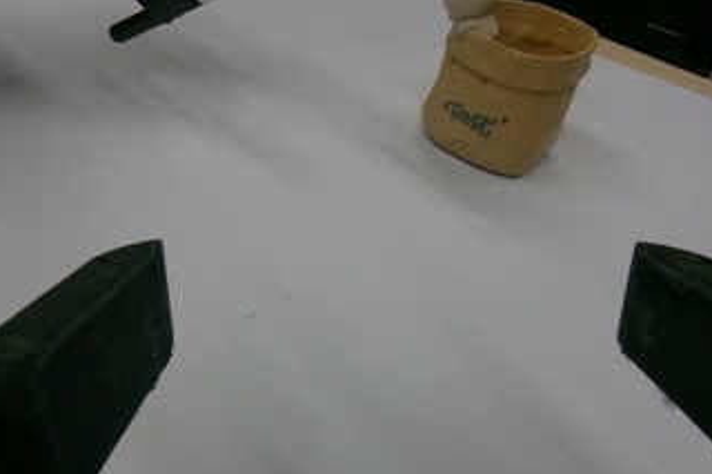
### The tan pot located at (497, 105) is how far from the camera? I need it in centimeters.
26.0 centimeters.

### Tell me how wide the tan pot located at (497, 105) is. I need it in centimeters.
7.3 centimeters.

